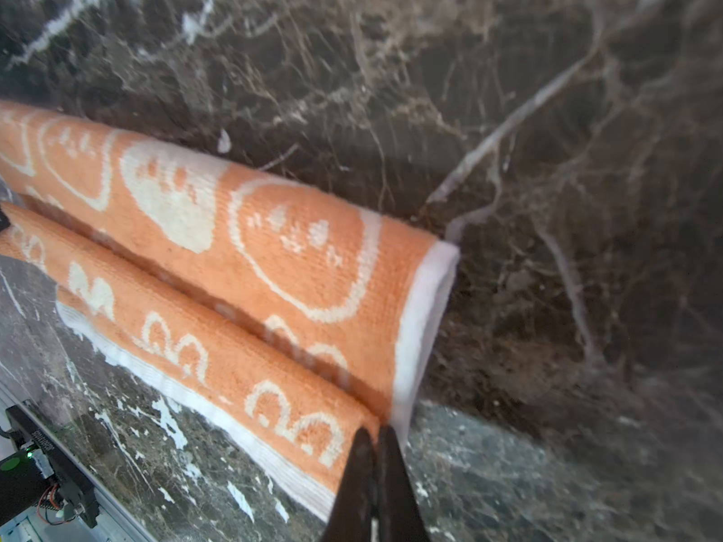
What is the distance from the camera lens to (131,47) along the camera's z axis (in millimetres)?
131

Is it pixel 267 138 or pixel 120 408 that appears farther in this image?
pixel 120 408

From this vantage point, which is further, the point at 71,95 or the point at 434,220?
the point at 71,95

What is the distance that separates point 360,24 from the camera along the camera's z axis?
83 millimetres

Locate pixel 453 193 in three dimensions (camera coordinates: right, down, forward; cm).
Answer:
(2.6, -2.0, 8.3)

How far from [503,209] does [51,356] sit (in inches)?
16.26

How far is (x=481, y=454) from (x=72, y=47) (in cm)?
24.4

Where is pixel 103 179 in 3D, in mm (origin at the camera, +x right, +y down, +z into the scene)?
(-102, -34, 124)

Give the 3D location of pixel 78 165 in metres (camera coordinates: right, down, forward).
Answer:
(-0.117, -0.041, 0.131)

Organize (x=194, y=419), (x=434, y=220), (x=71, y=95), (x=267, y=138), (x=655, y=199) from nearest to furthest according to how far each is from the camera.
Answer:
1. (x=655, y=199)
2. (x=434, y=220)
3. (x=267, y=138)
4. (x=71, y=95)
5. (x=194, y=419)

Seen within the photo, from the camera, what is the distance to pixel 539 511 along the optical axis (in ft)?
0.31

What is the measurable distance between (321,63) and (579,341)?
0.340 ft

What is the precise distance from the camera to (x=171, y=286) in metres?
0.13

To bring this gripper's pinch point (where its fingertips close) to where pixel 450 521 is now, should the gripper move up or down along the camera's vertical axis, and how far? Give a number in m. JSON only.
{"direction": "down", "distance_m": 0.040}

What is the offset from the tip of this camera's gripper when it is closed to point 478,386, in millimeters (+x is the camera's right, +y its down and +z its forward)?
(34, -16, 0)

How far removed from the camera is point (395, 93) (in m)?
0.08

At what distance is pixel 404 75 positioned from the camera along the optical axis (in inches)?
3.20

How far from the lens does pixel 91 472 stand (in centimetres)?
35.0

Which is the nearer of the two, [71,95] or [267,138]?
[267,138]

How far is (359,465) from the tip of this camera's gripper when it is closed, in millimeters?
20

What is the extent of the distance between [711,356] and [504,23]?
8.5 cm

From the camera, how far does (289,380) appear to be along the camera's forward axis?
105 mm

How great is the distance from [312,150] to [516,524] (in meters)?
0.14

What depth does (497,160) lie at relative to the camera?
7.6 cm

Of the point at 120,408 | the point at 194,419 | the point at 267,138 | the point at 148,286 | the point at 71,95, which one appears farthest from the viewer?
the point at 120,408

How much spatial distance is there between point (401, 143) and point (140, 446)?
305 millimetres

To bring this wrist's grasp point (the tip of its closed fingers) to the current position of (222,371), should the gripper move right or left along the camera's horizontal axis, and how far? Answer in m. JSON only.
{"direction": "left", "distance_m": 0.055}
